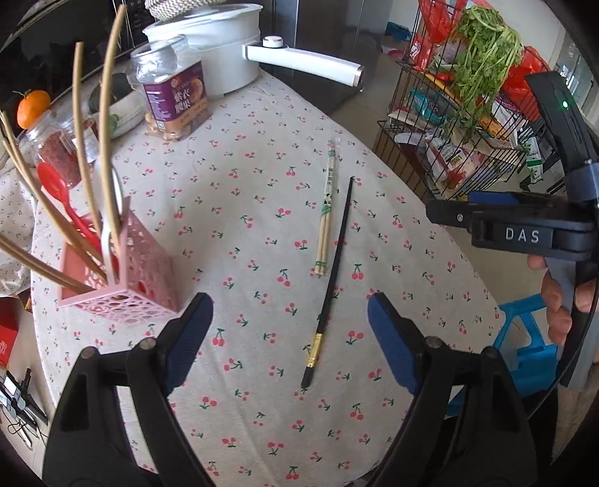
Query: Distance, the spot at pixel (110, 228) to the spot at pixel (365, 158) in mm?
Result: 316 mm
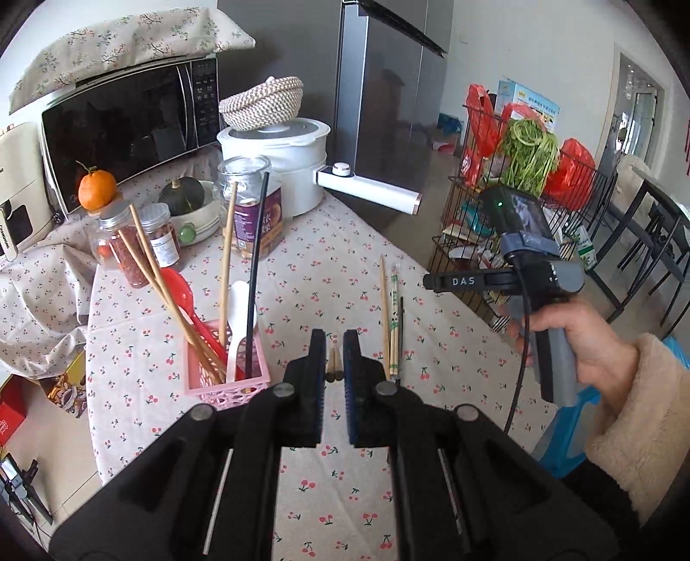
Query: Distance, the spot at pixel (164, 126) to the spot at pixel (327, 287) in mm?
Result: 523 mm
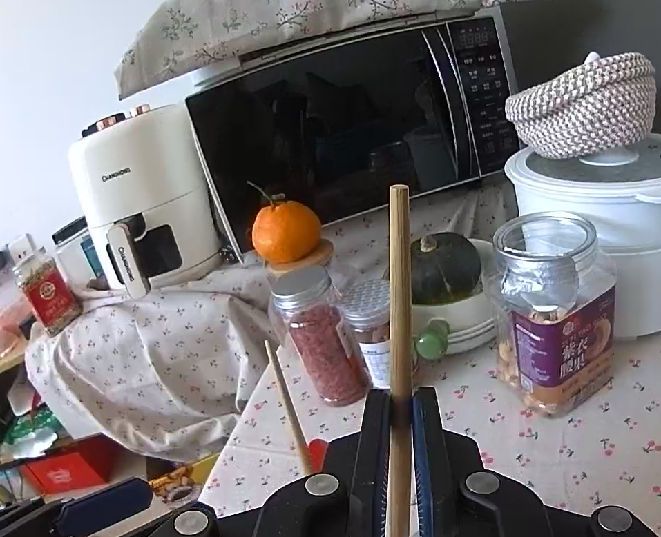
Query: Distance, the spot at pixel (100, 27) to the spot at pixel (530, 340) in mm?
Result: 1001 mm
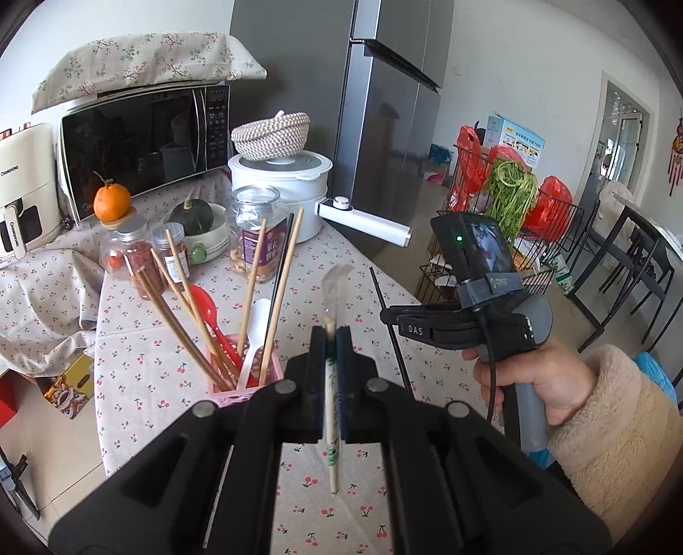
Query: Distance, the spot at pixel (325, 254) to the spot at pixel (346, 321) in mm?
Result: 197 mm
